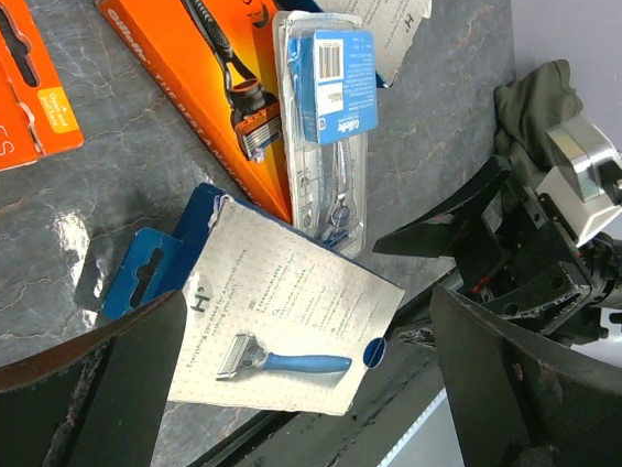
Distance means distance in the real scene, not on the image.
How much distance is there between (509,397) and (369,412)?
14.08 inches

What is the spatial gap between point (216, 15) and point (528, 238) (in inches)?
10.05

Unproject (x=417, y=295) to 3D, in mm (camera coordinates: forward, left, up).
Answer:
(494, -122, -72)

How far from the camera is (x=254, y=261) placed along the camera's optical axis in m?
0.24

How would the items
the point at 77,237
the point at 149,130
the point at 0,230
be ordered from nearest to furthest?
the point at 0,230 < the point at 77,237 < the point at 149,130

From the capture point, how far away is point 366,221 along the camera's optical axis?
406 millimetres

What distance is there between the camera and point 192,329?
0.23 m

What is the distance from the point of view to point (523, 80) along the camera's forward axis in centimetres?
67.4

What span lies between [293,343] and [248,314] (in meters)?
0.05

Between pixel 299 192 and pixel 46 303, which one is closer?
pixel 46 303

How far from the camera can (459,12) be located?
55.8cm

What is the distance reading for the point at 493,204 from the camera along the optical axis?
35.7 centimetres

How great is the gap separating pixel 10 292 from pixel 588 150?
32.1 cm

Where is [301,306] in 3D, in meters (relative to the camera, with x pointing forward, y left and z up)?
(0.277, 0.006, -0.047)

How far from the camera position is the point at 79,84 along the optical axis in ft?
0.74

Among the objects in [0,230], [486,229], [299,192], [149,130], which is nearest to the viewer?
[0,230]

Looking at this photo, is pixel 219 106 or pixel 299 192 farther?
pixel 299 192

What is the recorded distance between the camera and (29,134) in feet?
0.62

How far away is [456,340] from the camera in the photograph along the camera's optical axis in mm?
121

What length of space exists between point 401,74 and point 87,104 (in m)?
0.33

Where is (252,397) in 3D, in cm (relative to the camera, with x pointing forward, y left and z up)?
(27.0, 3.7, -10.3)

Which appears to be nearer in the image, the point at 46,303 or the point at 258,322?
the point at 46,303

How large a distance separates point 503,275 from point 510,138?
1.260ft
